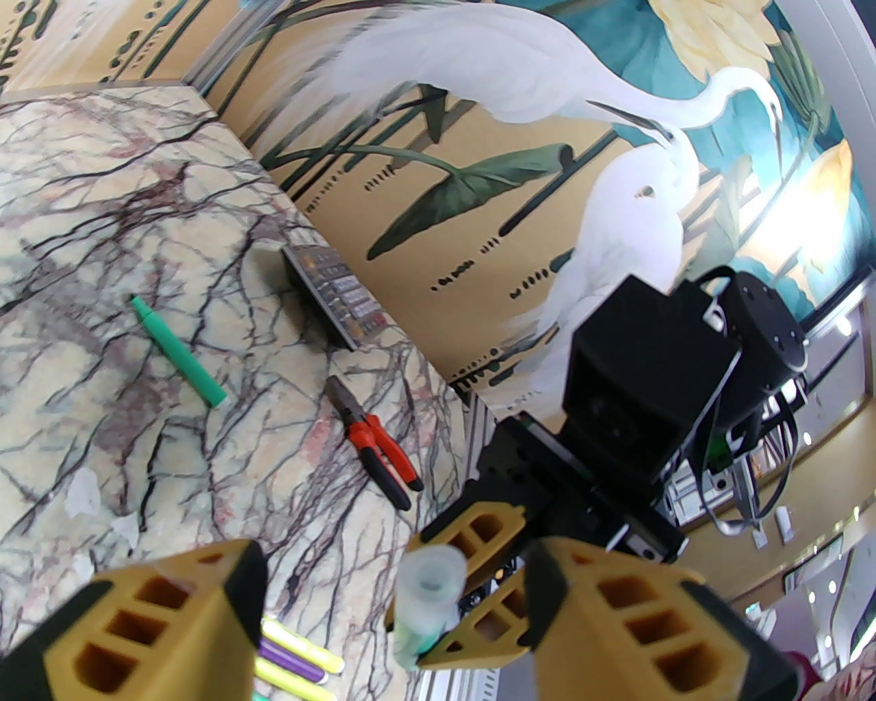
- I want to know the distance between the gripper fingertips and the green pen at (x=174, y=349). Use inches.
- 12 in
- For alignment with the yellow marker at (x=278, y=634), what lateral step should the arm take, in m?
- 0.07 m left
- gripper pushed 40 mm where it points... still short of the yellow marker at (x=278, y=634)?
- yes
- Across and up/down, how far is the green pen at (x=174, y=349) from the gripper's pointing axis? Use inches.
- 6 in left / 3 in down
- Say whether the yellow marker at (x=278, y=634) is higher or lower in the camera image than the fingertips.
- lower
